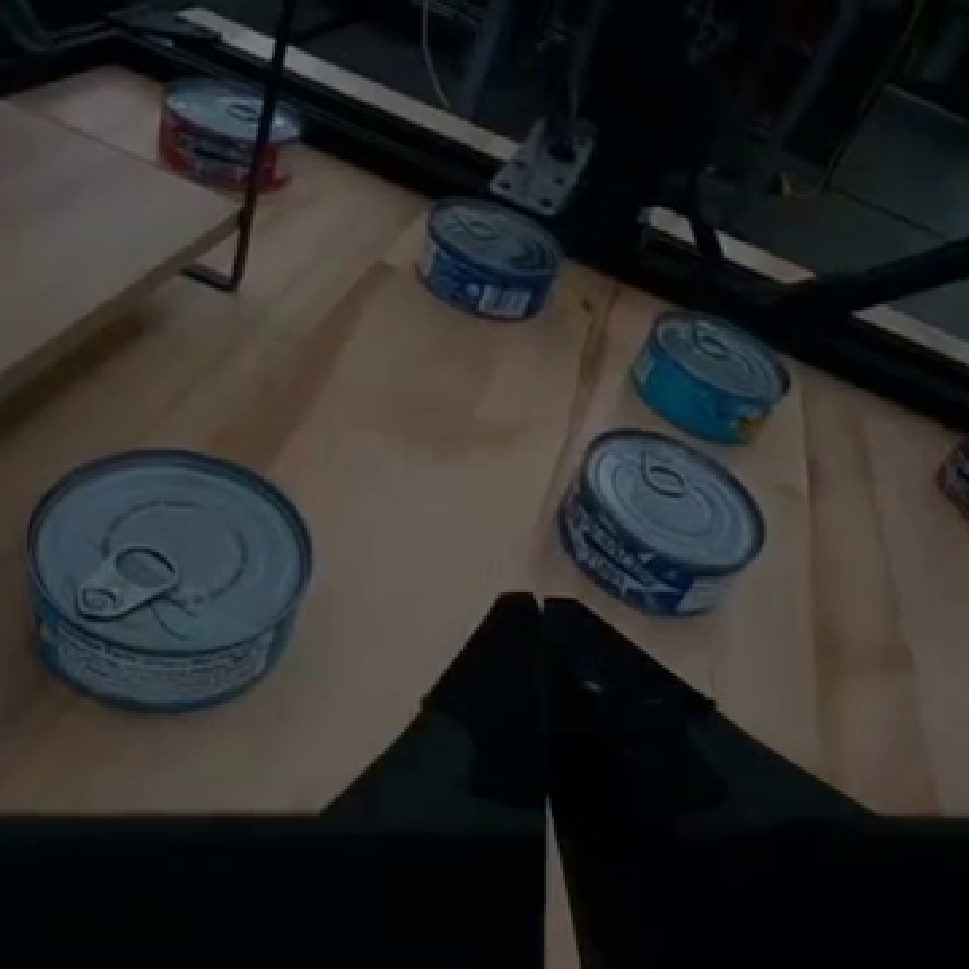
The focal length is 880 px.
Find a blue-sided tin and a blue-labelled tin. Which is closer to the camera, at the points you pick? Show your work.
Blue-sided tin: at (165, 536), depth: about 27.4 cm
Blue-labelled tin: at (663, 528), depth: about 35.7 cm
Comparison: 27.4 < 35.7
Closer to the camera: blue-sided tin
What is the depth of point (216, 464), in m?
0.300
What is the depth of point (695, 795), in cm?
6.1
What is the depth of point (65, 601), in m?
0.245
